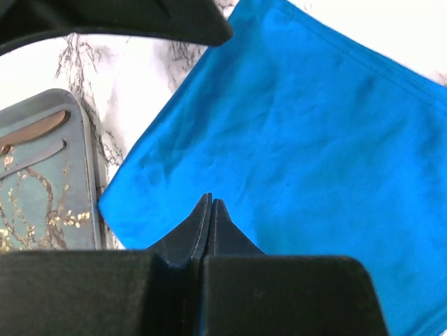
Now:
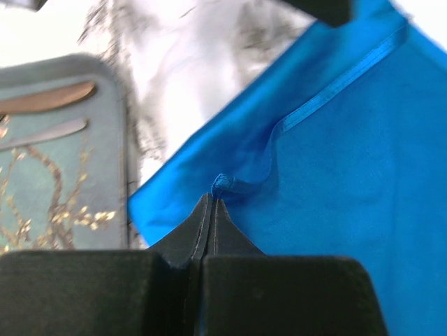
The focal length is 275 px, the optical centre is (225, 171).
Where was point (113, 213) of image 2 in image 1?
[89, 212]
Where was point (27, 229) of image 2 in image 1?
[33, 233]
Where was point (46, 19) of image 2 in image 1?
[31, 64]
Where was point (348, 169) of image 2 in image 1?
[260, 152]
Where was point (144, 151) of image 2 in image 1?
[108, 159]
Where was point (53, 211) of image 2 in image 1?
[49, 217]
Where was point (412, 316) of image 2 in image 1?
hidden
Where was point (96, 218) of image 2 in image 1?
[78, 218]
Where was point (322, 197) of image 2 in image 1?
[241, 179]
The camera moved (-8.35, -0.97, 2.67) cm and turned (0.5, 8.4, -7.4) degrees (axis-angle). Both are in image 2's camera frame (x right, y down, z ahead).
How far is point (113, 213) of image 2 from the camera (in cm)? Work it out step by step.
Match in image 1: (89, 212)
Lens distortion: small
With the camera's turn undone = (89, 212) rotated by (-0.5, -8.4, 7.4) degrees = (29, 196)
Parallax in x = 29 - 113 = -84 px
Pixels from centre = 29 - 225 = -196 px
Depth = (focal length × move right - pixels from centre × move ahead) / parallax = (275 × (-8.35) - (-196) × 2.67) / (-84) = (-2296.25 - (-523.32)) / (-84) = -1772.93 / (-84) = 21.1 cm
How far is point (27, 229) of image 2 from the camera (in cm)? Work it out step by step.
Match in image 1: (33, 233)
Lens distortion: small
With the camera's turn undone = (33, 233) rotated by (-0.5, -8.4, 7.4) degrees = (-43, 212)
Parallax in x = -43 - 27 = -70 px
Pixels from centre = -43 - 225 = -268 px
Depth = (focal length × move right - pixels from centre × move ahead) / parallax = (275 × (-8.35) - (-268) × 2.67) / (-70) = (-2296.25 - (-715.56)) / (-70) = -1580.69 / (-70) = 22.6 cm
